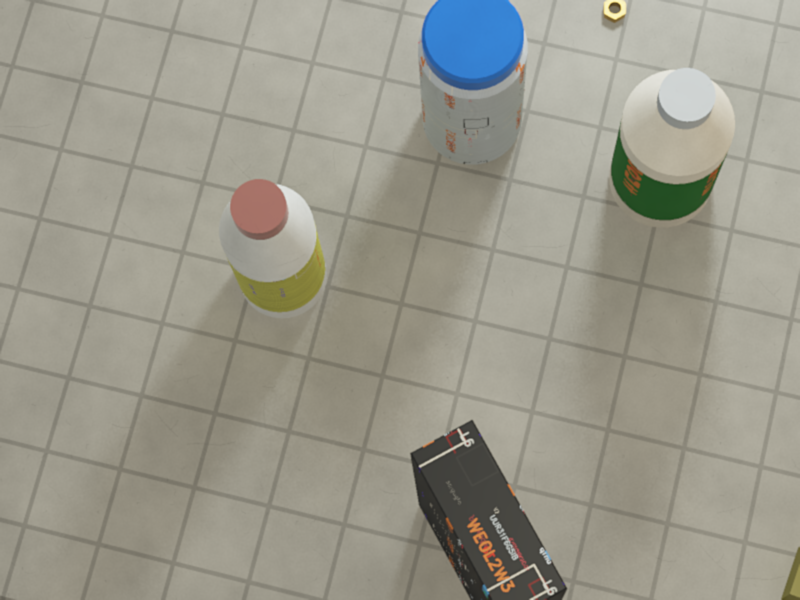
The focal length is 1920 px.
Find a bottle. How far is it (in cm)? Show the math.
Pixel: (670, 147)
Endpoints: (619, 130), (722, 164)
Size in the image = √((722 − 619)² + (164 − 130)²) = 108 px
Real size ≈ 6.0 cm
Depth = focal length × real size ÷ size in the image = 1920 × 6.0 ÷ 108 = 106.7 cm
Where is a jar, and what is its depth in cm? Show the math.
Pixel: (472, 78)
Endpoints: (420, 82), (524, 82)
Size in the image = 524 − 420 = 104 px
Real size ≈ 5.8 cm
Depth = focal length × real size ÷ size in the image = 1920 × 5.8 ÷ 104 = 107.1 cm
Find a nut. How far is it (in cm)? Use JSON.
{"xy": [614, 16], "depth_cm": 117.6}
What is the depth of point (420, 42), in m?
1.054
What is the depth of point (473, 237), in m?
1.151
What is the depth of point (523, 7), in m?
1.186
